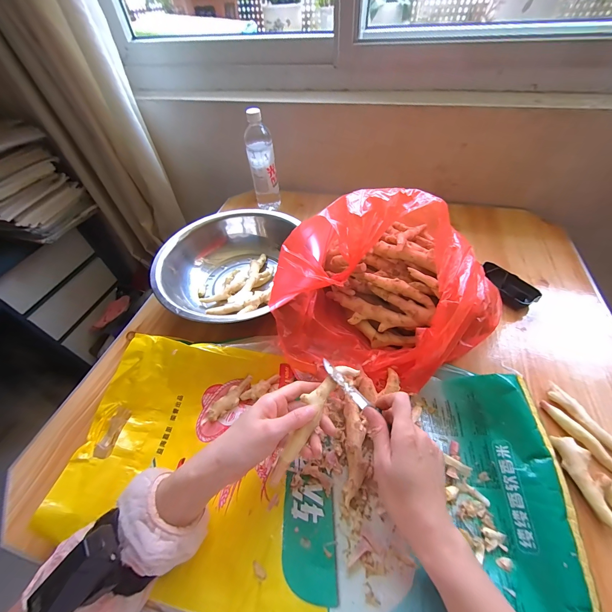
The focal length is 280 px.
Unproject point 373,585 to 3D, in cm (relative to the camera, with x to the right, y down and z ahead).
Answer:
(6.8, 28.2, 28.3)

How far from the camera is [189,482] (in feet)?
0.882

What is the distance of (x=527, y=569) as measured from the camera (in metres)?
0.285

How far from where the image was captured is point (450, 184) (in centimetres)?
69.4

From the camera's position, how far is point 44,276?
837mm

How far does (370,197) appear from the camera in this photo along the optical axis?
386 millimetres

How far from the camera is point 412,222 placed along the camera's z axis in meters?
0.541

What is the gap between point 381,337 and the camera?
45.4 centimetres

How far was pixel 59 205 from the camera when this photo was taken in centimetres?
78.8

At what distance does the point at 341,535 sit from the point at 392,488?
0.304 ft

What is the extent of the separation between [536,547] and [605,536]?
91 millimetres

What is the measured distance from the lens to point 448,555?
24.8 cm

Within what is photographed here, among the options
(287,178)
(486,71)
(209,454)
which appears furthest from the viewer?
(287,178)

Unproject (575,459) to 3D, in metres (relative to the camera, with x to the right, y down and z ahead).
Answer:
(0.326, 0.185, 0.338)

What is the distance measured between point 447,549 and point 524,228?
68.6 centimetres

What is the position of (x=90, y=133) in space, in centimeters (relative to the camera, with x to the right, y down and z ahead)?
(-55.2, -44.2, 71.7)

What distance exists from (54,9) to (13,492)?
85.7 centimetres

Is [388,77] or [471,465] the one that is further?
[388,77]

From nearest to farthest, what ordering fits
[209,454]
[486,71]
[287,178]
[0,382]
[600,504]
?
[209,454] < [600,504] < [486,71] < [287,178] < [0,382]

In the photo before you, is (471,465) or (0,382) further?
(0,382)

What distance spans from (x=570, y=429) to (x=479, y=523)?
181 millimetres

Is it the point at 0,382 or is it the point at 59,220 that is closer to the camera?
the point at 59,220

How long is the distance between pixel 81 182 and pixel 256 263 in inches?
26.15
